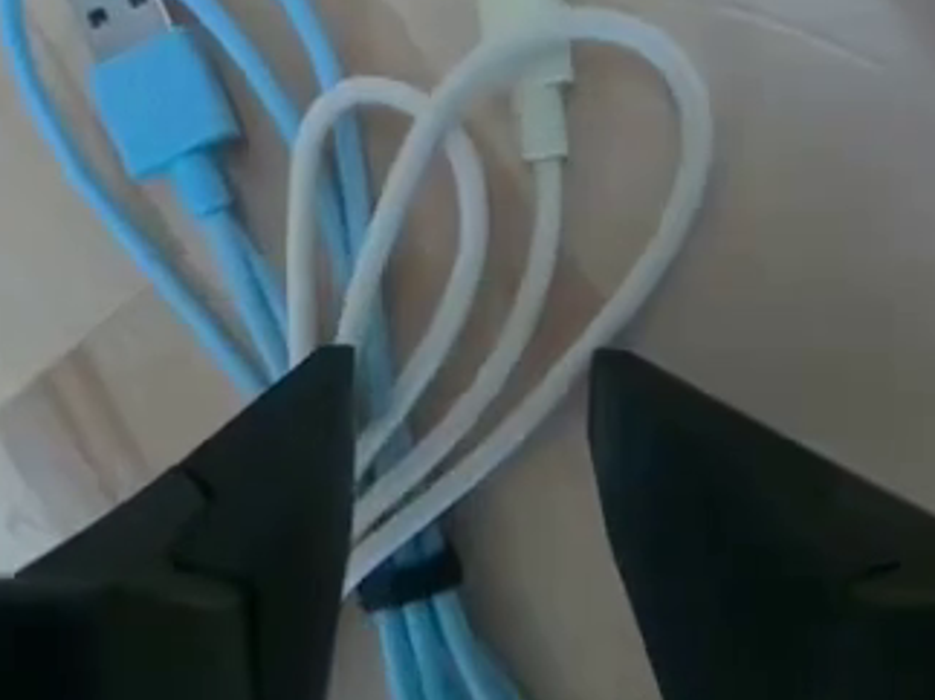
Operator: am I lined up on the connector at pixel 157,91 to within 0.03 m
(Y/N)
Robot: N
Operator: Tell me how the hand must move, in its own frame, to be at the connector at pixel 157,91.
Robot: left by 0.040 m, then up by 0.029 m, then forward by 0.024 m
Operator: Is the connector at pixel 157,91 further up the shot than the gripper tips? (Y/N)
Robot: Y
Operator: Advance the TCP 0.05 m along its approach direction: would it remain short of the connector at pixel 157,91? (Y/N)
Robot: N
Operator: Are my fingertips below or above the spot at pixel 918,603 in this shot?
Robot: above
